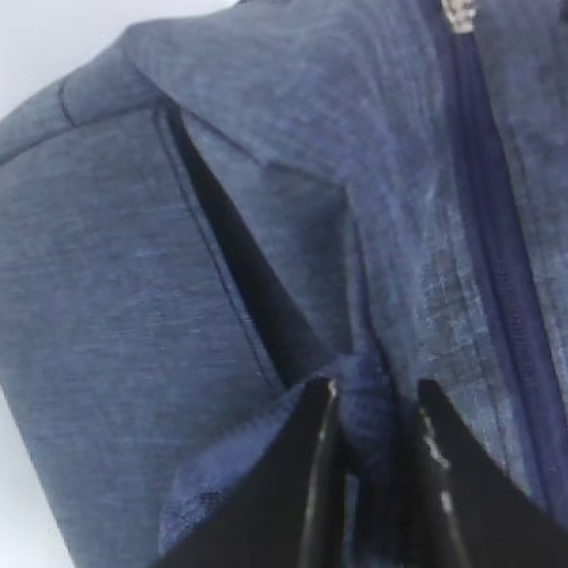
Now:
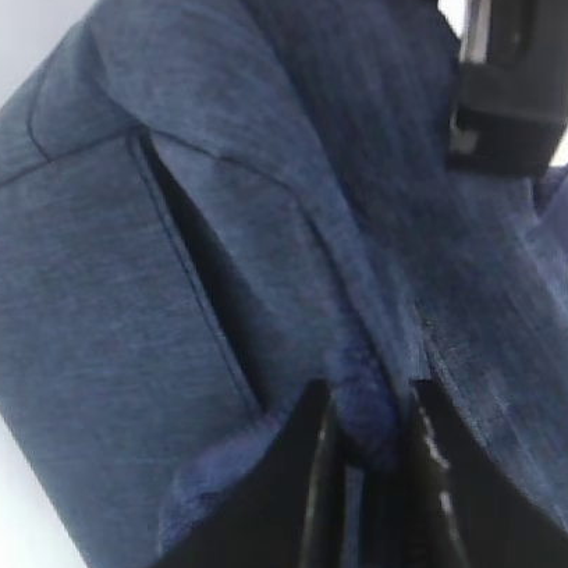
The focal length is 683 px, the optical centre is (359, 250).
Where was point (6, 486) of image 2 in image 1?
[4, 464]
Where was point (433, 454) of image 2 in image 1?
on the gripper
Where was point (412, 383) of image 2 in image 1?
on the gripper
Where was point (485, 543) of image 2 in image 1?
on the gripper
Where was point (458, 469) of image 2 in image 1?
on the gripper
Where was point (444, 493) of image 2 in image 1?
on the gripper
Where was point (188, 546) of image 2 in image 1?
on the gripper
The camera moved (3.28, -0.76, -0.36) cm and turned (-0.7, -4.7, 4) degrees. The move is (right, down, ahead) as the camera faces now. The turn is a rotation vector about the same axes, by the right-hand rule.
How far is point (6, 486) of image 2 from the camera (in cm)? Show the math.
In image 1: (4, 464)
Lens distortion: small
Corrected for the turn = (4, 464) rotated by (0.7, 4.7, -4) degrees = (88, 469)
Parallax in x = 88 - 6 = 82 px
Pixels from centre = 88 - 359 = -271 px
Depth = (focal length * move right - pixels from centre * move ahead) / parallax = (683 * 3.28 - (-271) * (-0.36)) / 82 = (2240.24 - 97.56) / 82 = 2142.68 / 82 = 26.1 cm
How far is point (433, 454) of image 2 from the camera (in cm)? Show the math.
In image 1: it moves with the camera, so can't triangulate
Depth by eye ≈ 9.0 cm
